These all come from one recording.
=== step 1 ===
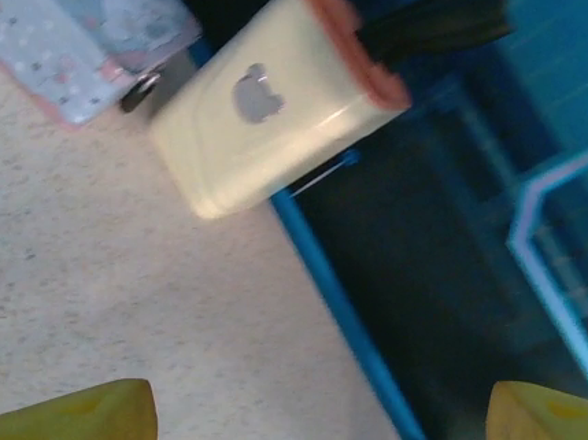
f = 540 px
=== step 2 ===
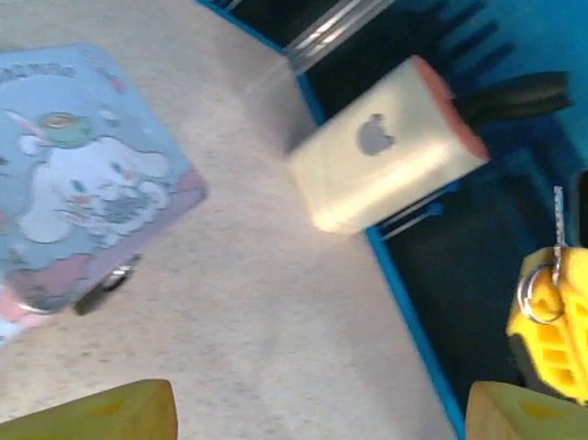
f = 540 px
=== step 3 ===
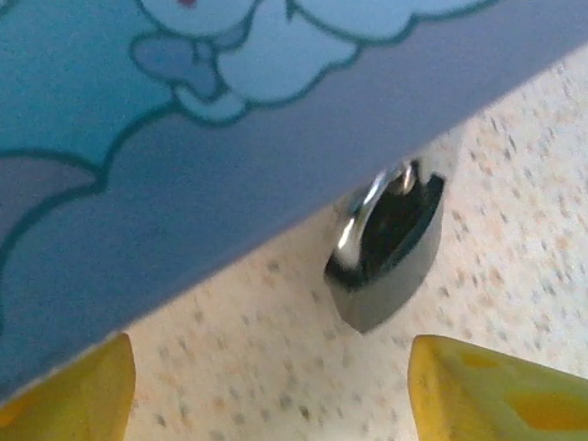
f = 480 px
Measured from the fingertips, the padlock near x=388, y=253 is 3 centimetres away.
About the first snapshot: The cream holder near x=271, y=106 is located 37 centimetres from the end effector's fingertips.
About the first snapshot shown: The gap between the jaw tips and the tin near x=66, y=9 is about 38 centimetres.
